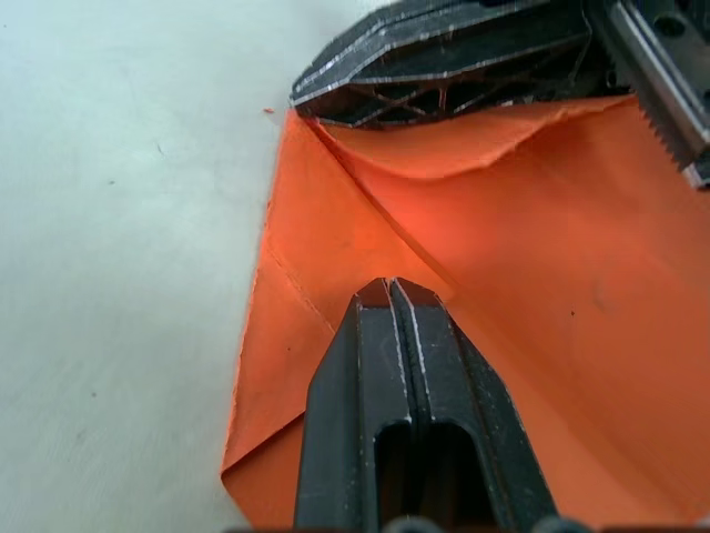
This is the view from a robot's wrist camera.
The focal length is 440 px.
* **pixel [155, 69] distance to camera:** 12.9 centimeters
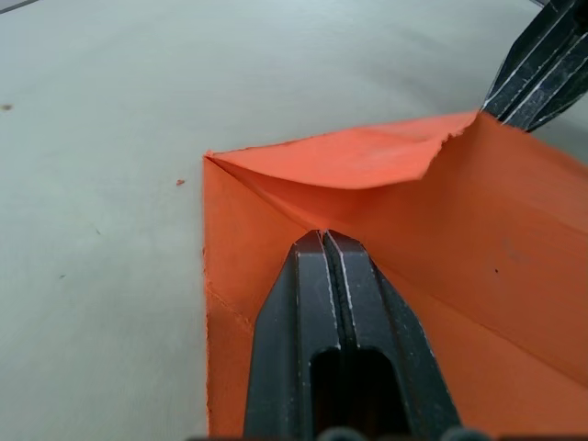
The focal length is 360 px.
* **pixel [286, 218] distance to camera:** 10.8 centimeters
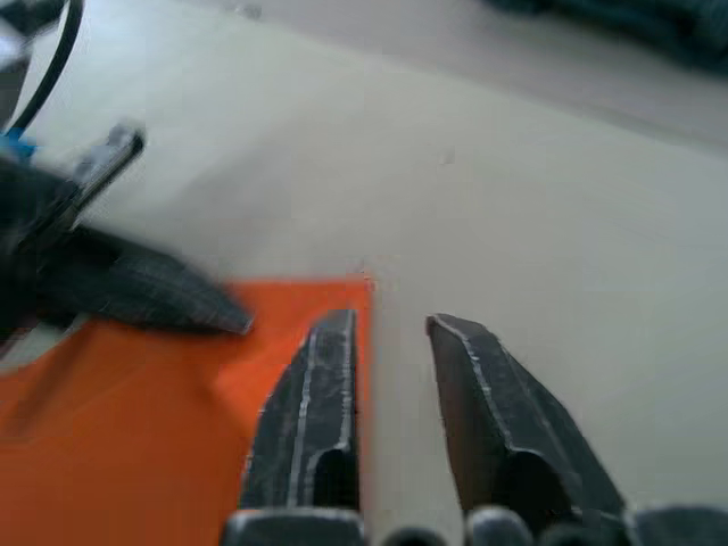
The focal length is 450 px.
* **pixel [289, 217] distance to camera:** 20.2 centimeters
